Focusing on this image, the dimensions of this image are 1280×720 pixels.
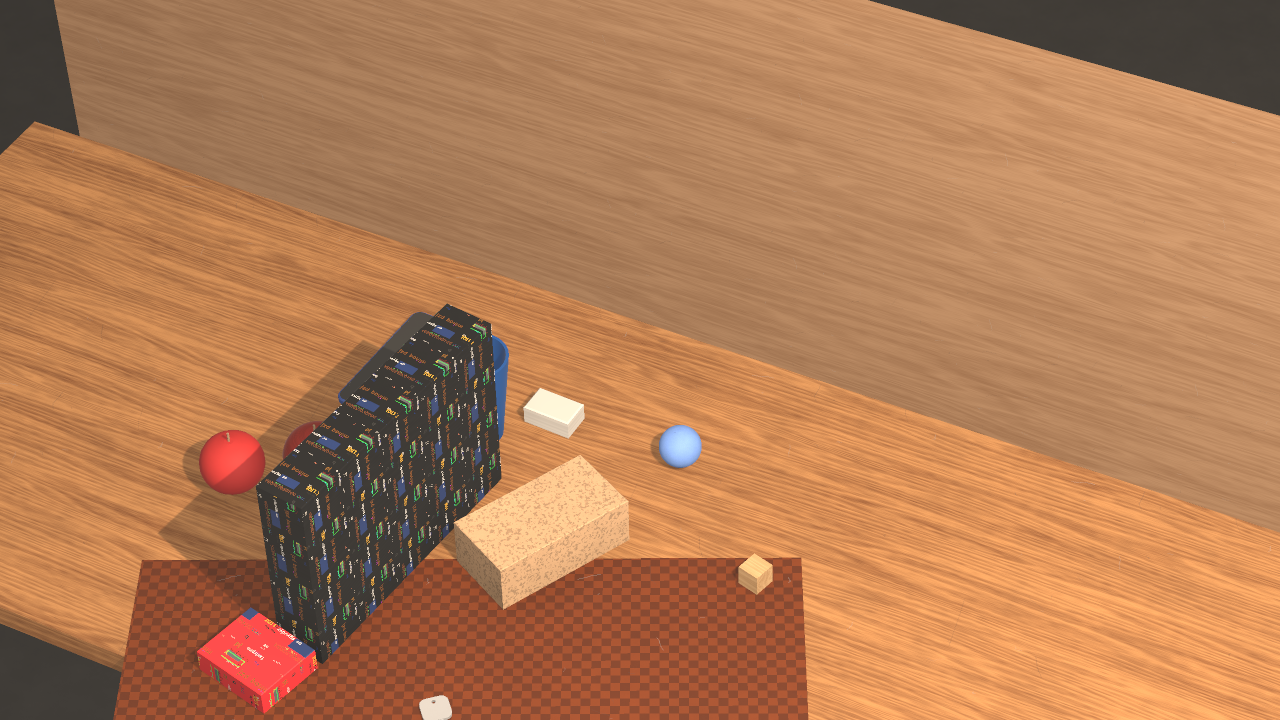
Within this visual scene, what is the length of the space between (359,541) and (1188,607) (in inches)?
30.89

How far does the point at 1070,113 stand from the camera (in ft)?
8.842

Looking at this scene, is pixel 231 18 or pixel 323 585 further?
pixel 231 18

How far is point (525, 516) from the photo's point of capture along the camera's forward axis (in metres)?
2.749

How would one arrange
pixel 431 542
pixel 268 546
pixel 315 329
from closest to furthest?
1. pixel 268 546
2. pixel 431 542
3. pixel 315 329

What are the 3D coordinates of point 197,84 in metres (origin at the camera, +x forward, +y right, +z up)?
(3.245, -0.499, 0.310)

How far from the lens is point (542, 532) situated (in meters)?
2.734

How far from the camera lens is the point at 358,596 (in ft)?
8.860

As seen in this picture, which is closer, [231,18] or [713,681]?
[713,681]

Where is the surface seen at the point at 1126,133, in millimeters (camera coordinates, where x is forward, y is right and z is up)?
(2680, 453, 211)

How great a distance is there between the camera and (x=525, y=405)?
2907mm

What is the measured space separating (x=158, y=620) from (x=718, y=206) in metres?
0.721

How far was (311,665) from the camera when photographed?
2.678 metres

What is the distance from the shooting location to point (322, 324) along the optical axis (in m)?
3.031

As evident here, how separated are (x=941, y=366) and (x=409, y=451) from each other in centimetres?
61.7

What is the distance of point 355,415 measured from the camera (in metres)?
2.629

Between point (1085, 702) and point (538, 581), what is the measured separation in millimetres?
526
